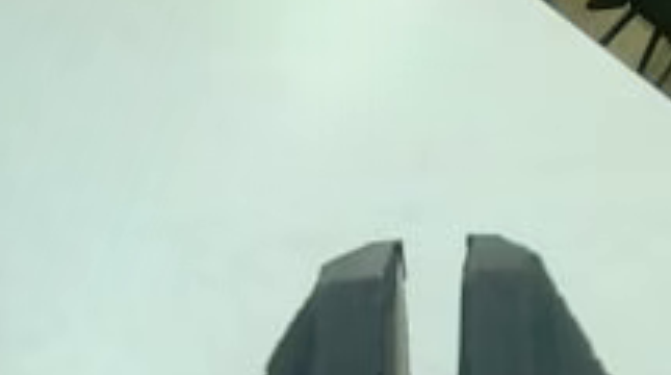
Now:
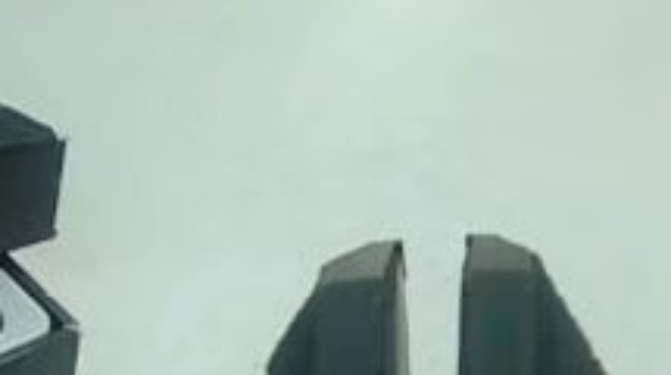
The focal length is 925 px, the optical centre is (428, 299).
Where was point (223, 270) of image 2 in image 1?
[156, 353]
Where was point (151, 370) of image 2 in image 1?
out of view
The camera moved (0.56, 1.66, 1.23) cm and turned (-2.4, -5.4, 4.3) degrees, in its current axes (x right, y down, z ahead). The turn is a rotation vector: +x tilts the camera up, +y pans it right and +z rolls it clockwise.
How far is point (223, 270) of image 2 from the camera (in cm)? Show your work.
Same point in image 1: (156, 353)
Lens distortion: small
Without the rotation = (156, 353) rotated by (2.4, 5.4, -4.3) degrees = (252, 330)
Shift in y = 330 - 270 = 60 px
Pixels from centre = 330 - 299 = 31 px
Depth = (focal length * move down - pixels from centre * move ahead) / shift = (925 * 1.66 - 31 * 1.23) / 60 = (1535.5 - 38.13) / 60 = 1497.37 / 60 = 25.0 cm
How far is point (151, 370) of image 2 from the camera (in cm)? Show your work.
Same point in image 1: out of view, so can't triangulate
Estimated depth ≈ 21.8 cm
